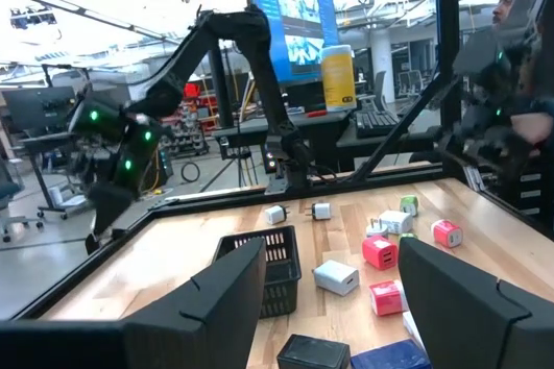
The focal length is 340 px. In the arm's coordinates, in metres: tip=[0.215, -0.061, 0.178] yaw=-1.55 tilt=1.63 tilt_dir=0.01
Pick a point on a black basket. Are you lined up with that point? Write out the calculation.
Black basket: at (283, 265)
Where the gripper would land if lowered straight down: below the picture
Offset right in the picture ≈ -0.066 m
Offset up in the picture ≈ 0.329 m
Picture right, in the arm's axes = (cos(yaw), sin(yaw)) = (cos(-1.55), sin(-1.55)) = (0.021, -1.000)
Picture up, in the arm's axes = (-sin(yaw), cos(yaw)) = (1.000, 0.021)
Move = offset right × picture right + offset up × picture up = -0.066 × (0.021, -1.000) + 0.329 × (1.000, 0.021) = (0.328, 0.073) m
New position = tip + move = (0.215, -0.061) + (0.328, 0.073) = (0.543, 0.012) m
Distance to move = √(0.328² + 0.073²) = 0.336 m
Lined up (within 0.02 m)? 0.336 ≥ 0.02, so no
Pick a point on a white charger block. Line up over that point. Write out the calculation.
White charger block: at (336, 275)
Where the gripper would land if lowered straight down: below the picture
Offset right in the picture ≈ 0.006 m
Offset up in the picture ≈ 0.274 m
Picture right, in the arm's axes = (cos(yaw), sin(yaw)) = (cos(-1.55), sin(-1.55)) = (0.021, -1.000)
Picture up, in the arm's axes = (-sin(yaw), cos(yaw)) = (1.000, 0.021)
Move = offset right × picture right + offset up × picture up = 0.006 × (0.021, -1.000) + 0.274 × (1.000, 0.021) = (0.274, 0.000) m
New position = tip + move = (0.215, -0.061) + (0.274, 0.000) = (0.489, -0.061) m
Distance to move = √(0.274² + 0.000²) = 0.274 m
Lined up before moving (within 0.02 m)? 0.274 ≥ 0.02, so no
